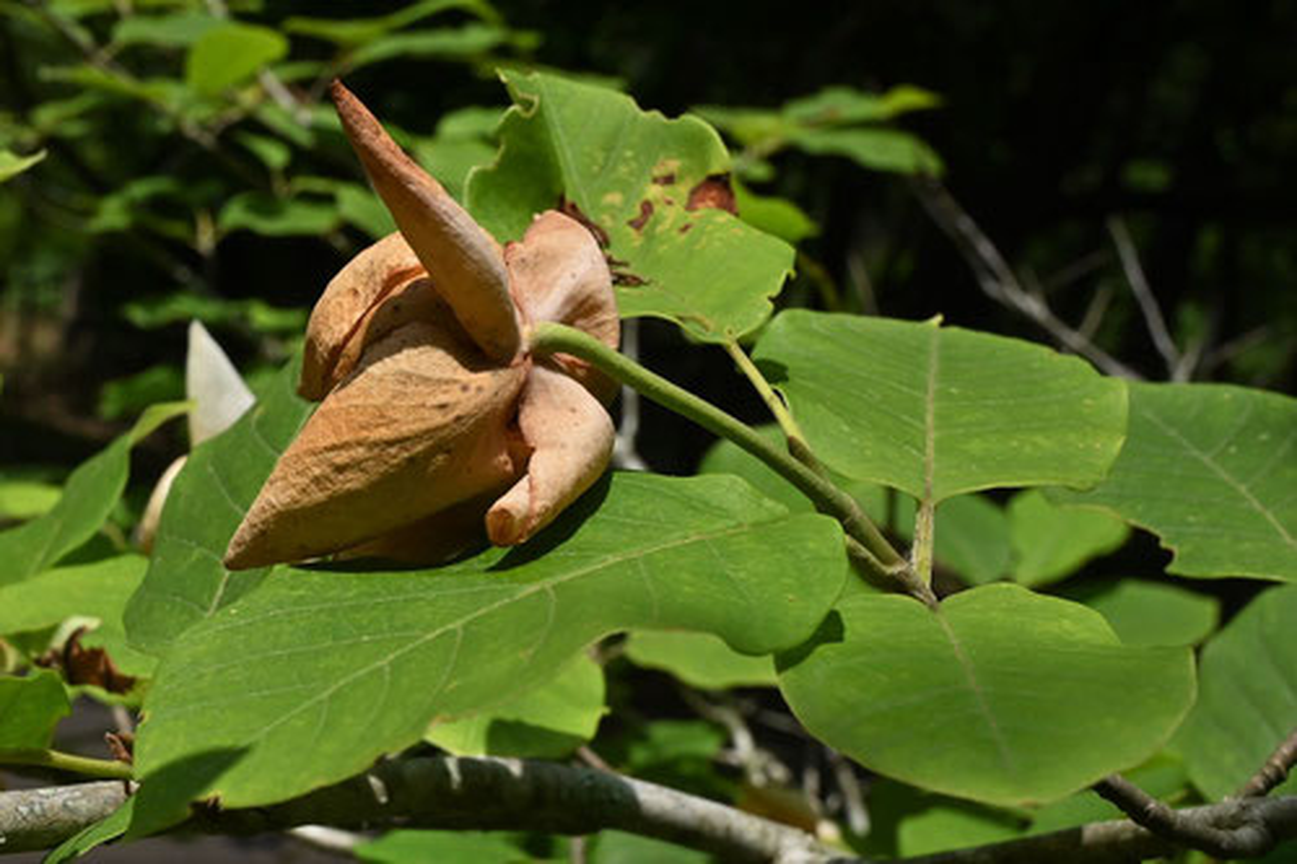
Straight-line distance, the brown dried petal near (x=387, y=450) to the green stem near (x=730, y=432): 0.06 metres.
The z-distance from the camera to the brown dried petal near (x=387, y=450) is 0.29 metres.
The length of the green stem near (x=730, y=432) is about 0.07 metres.
